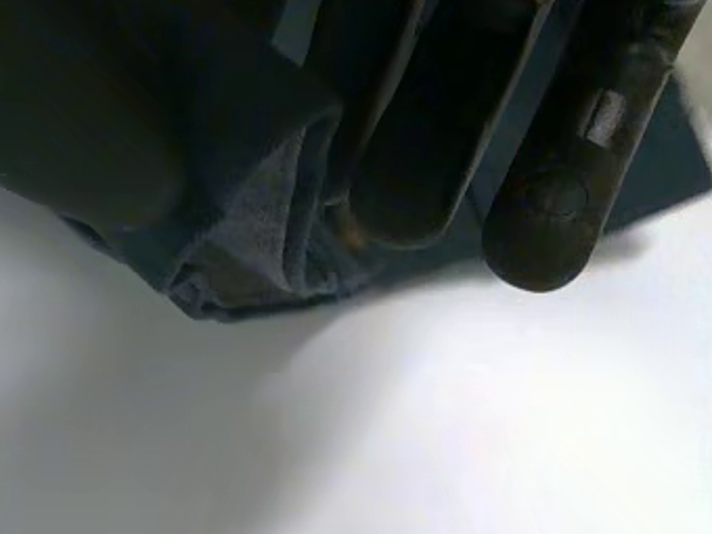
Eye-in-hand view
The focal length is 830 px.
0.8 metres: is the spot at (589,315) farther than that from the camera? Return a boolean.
false

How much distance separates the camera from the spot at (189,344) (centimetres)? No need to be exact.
23 centimetres from the camera.

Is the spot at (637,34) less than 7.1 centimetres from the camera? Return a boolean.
false

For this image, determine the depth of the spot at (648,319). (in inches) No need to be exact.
Roughly 16 inches from the viewpoint.

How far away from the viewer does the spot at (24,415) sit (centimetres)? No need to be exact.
19 centimetres, roughly.

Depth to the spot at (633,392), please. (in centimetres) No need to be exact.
Close to 35 centimetres.

